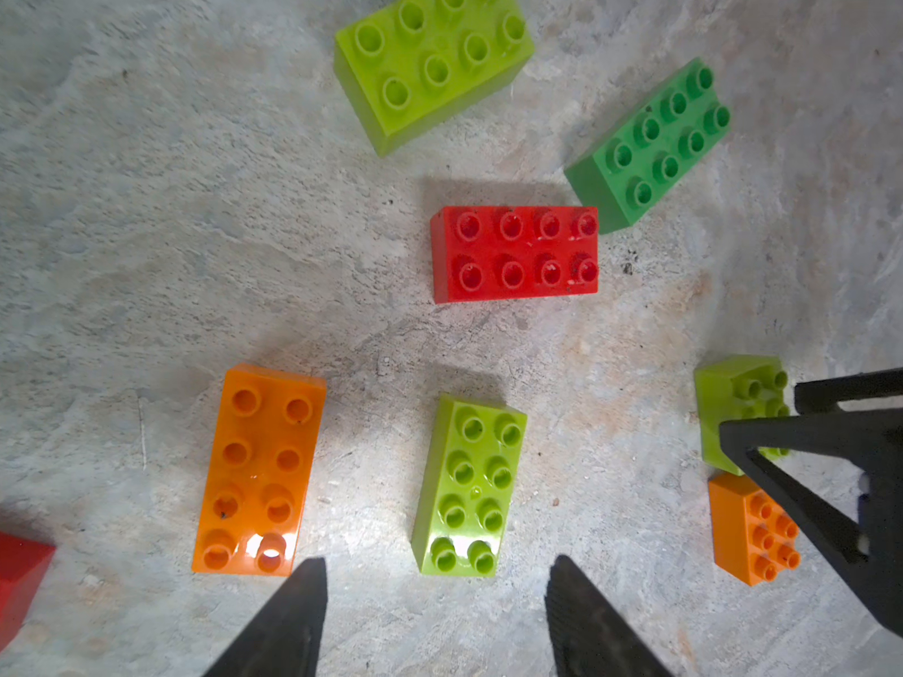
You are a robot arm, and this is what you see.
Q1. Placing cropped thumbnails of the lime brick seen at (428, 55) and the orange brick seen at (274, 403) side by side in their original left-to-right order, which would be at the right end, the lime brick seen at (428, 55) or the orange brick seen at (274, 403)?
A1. The lime brick

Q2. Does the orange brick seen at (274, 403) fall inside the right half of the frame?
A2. No

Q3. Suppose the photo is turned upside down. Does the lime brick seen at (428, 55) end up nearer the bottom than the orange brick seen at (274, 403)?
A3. Yes

